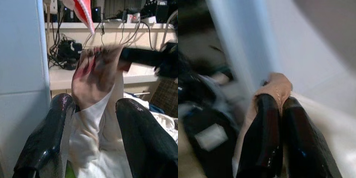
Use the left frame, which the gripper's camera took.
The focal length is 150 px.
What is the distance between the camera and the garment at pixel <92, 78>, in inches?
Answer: about 11.1 in
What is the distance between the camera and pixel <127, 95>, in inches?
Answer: about 21.1 in
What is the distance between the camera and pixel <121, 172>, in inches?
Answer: about 11.9 in
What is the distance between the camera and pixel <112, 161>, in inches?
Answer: about 12.4 in
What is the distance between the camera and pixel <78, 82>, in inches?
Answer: about 11.3 in
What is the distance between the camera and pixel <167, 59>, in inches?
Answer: about 9.1 in
